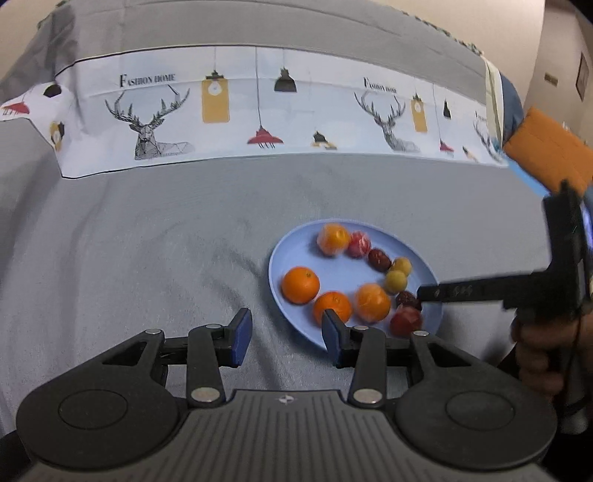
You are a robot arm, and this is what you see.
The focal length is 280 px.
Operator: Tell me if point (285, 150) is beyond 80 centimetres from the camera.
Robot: No
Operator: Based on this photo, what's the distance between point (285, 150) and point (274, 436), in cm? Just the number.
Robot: 57.4
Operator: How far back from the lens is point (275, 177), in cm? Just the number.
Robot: 47.6
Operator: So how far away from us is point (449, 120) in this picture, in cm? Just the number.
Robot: 79.5
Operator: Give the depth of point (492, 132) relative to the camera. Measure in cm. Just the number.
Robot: 97.4
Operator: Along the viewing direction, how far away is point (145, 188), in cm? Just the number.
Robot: 39.9
